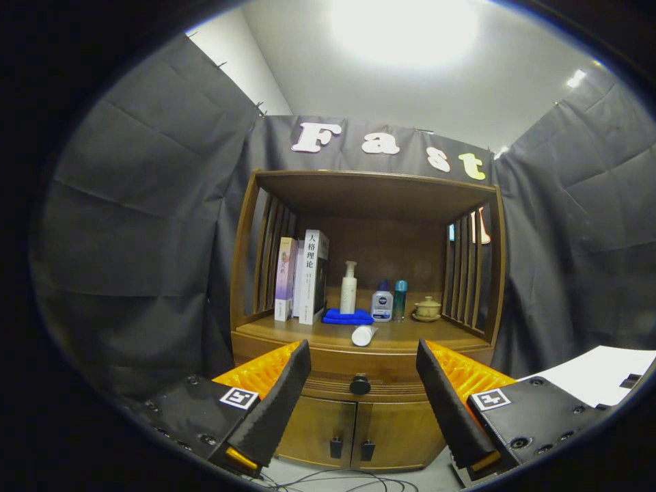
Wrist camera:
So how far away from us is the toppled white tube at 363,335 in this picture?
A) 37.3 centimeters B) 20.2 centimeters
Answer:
A)
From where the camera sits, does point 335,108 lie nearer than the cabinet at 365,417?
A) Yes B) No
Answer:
B)
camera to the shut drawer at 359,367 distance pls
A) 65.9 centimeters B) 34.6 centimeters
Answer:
B)
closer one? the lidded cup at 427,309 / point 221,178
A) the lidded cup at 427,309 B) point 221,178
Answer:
A)
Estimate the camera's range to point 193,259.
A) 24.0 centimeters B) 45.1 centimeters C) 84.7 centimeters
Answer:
C)
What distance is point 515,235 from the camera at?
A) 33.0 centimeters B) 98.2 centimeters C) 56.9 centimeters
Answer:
B)
